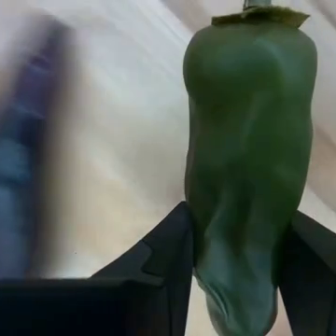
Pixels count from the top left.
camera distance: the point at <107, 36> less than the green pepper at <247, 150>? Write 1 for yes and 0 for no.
0
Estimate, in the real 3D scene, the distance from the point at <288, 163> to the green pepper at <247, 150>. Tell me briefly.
Looks like 1.2 centimeters.
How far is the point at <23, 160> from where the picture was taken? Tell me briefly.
Approximately 15.7 centimeters.
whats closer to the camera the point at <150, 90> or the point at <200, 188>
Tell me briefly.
the point at <200, 188>
